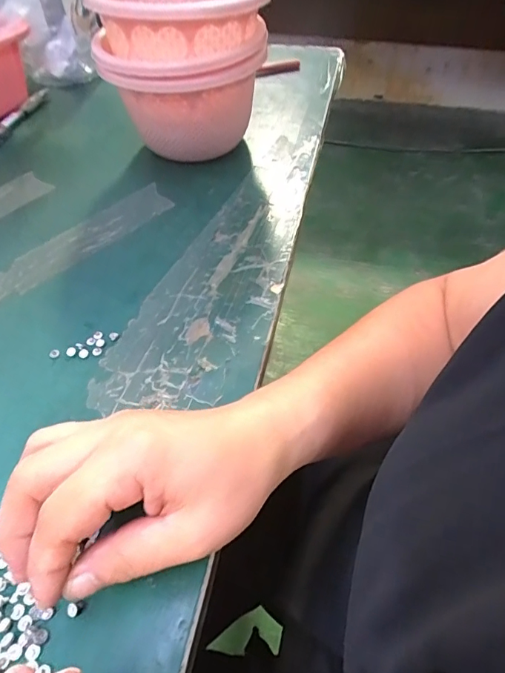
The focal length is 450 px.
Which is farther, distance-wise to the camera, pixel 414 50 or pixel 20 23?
pixel 414 50

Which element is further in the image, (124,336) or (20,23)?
(20,23)

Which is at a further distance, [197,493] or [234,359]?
[234,359]

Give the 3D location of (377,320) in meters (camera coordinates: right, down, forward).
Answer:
(0.084, -0.011, 0.298)

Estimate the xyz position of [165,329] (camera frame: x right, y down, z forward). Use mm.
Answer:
(-59, -5, 308)

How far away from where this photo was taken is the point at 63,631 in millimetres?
201

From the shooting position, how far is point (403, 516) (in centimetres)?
19.4

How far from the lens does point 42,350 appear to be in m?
0.302

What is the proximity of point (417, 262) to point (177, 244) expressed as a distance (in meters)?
1.238

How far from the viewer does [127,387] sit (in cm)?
28.1

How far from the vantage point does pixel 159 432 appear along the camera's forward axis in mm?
181

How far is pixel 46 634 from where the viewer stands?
0.658ft

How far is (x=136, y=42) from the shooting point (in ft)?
1.103

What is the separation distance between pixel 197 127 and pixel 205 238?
0.107m

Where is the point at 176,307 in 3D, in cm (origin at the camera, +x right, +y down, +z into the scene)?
(-5.4, -2.0, 31.8)

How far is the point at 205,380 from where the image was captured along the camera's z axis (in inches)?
11.07

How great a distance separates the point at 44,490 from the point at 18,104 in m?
0.472

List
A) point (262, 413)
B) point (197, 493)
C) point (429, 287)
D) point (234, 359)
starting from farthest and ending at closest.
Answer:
1. point (429, 287)
2. point (234, 359)
3. point (262, 413)
4. point (197, 493)

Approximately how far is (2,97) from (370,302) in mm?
1033

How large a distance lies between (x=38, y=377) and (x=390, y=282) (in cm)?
121.0

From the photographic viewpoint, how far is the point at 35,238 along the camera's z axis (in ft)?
1.234

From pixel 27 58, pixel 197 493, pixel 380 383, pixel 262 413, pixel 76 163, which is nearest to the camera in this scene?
pixel 197 493

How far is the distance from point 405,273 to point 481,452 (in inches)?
50.88
